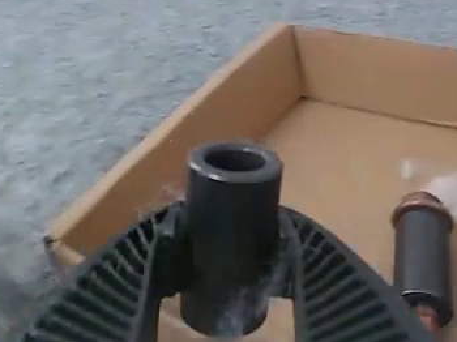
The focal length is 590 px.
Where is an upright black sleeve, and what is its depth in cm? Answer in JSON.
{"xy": [231, 229], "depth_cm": 10.8}
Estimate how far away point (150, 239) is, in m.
0.109
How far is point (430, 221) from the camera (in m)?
0.199
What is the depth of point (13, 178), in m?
0.275
